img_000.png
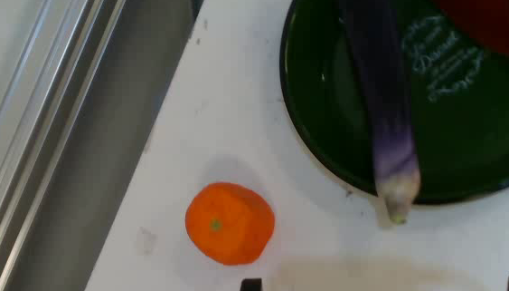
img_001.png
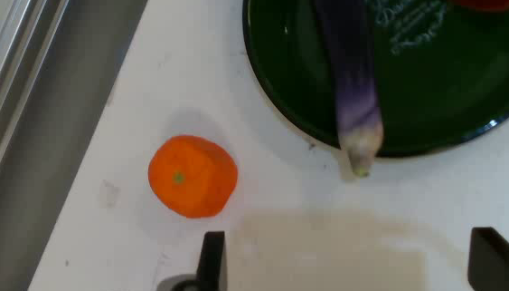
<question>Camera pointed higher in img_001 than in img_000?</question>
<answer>No</answer>
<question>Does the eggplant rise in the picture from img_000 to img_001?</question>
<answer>Yes</answer>
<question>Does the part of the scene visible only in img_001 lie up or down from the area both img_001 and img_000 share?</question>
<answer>Down</answer>
